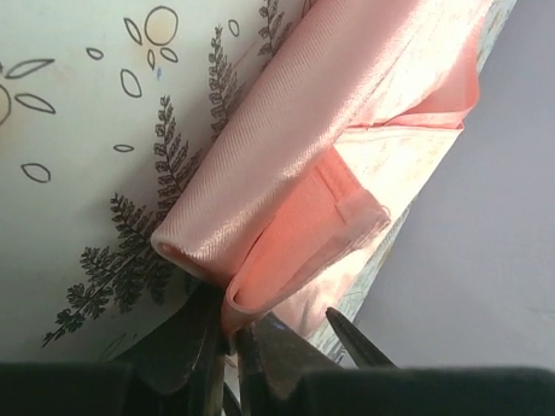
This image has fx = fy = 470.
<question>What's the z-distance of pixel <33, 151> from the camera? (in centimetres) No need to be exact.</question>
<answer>approximately 7 centimetres</answer>
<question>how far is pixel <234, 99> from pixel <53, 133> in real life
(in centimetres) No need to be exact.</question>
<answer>approximately 5 centimetres</answer>
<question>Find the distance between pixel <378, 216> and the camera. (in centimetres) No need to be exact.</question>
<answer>approximately 11 centimetres</answer>
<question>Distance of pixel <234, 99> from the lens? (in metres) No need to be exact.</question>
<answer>approximately 0.11 metres</answer>
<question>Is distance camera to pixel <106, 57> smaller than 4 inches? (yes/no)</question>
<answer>yes</answer>
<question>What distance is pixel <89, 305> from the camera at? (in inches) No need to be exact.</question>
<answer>approximately 4 inches</answer>
